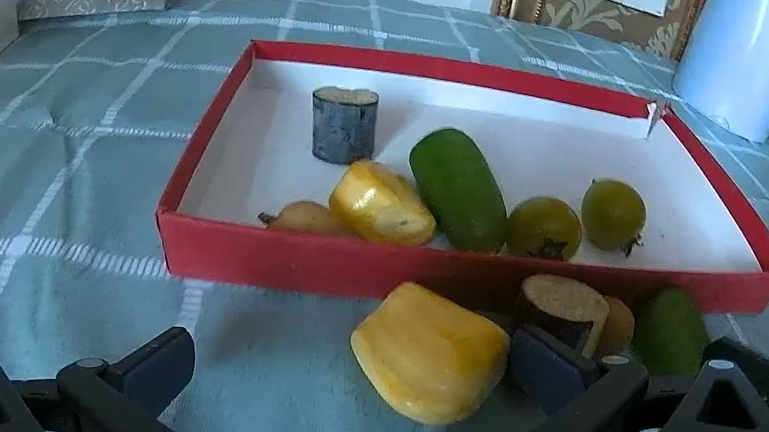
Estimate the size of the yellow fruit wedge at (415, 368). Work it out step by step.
True span ≈ 3.7 cm
Edge pixels: (389, 405), (462, 307)
Span in the image = √((462 − 389)² + (405 − 307)²) = 122 px
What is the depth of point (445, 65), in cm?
32.1
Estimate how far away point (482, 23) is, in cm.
54.5
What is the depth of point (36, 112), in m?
0.271
